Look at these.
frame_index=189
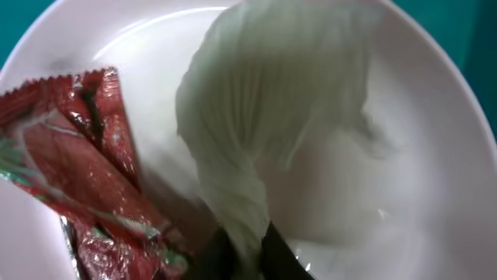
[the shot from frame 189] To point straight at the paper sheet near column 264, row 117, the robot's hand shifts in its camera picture up.
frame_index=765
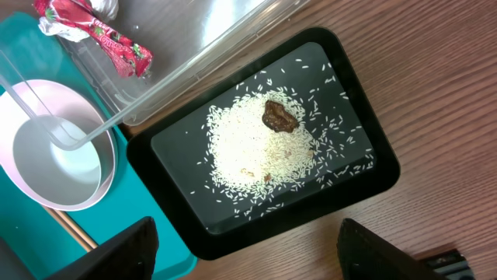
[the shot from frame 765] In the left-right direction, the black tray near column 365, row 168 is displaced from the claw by 14.2 cm right.
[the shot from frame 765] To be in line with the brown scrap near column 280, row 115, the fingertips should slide 3.7 cm right.
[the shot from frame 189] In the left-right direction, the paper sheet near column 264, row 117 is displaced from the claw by 0.7 cm right.
